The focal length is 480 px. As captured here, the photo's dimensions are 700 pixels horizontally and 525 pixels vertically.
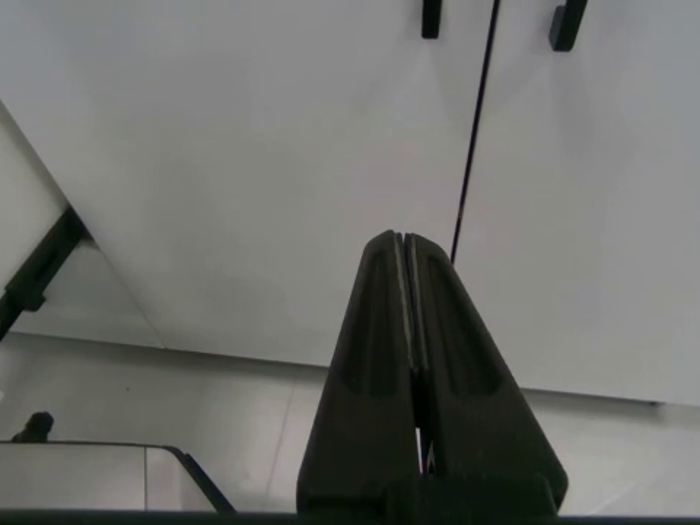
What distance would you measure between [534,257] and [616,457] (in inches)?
15.01

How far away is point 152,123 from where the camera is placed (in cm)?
37.6

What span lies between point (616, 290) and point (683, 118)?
19.7 centimetres

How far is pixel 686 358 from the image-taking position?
0.536m

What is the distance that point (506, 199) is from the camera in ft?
1.277

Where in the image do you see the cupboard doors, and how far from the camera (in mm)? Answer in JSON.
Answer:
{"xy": [603, 219], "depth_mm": 392}

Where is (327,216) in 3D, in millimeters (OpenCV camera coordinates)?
(-19, -41, 432)

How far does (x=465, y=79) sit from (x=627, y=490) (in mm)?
587

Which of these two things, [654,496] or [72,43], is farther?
[654,496]

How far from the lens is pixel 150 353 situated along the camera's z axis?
75.9cm

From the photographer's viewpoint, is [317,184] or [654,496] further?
[654,496]

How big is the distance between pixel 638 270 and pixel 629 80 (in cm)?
20.5

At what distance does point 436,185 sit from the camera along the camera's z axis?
389 millimetres

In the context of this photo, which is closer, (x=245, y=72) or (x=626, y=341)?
(x=245, y=72)

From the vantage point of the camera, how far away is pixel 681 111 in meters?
0.311

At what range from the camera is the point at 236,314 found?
57.7 cm

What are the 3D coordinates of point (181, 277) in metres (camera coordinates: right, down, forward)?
(-0.186, 0.017, 0.533)

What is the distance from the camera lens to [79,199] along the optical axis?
45.6 centimetres
